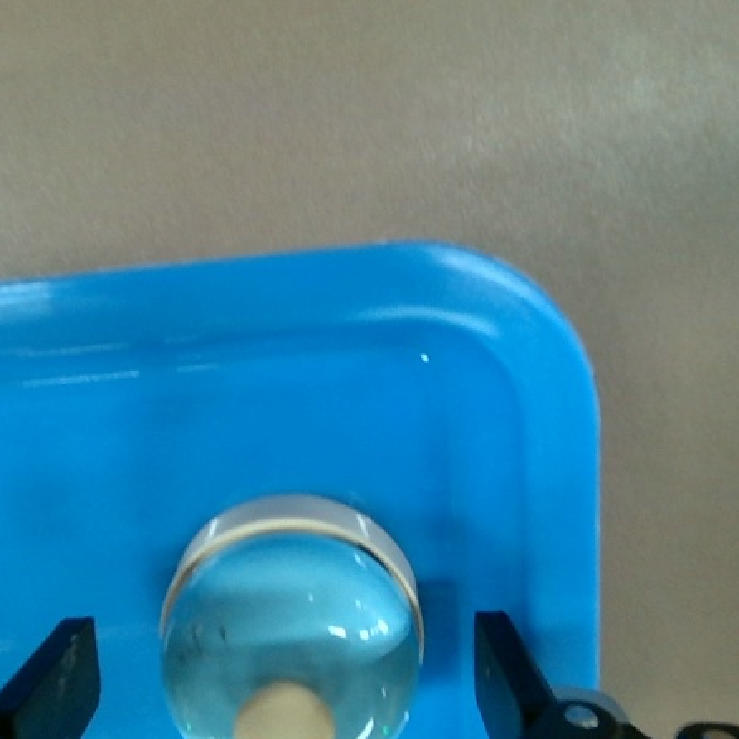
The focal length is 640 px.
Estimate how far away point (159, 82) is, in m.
0.139
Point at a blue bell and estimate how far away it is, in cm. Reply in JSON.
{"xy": [292, 638], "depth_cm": 12.6}
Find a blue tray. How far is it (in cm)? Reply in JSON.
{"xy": [539, 425], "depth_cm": 12.4}
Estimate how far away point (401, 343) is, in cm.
14.4
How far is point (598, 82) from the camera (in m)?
0.137
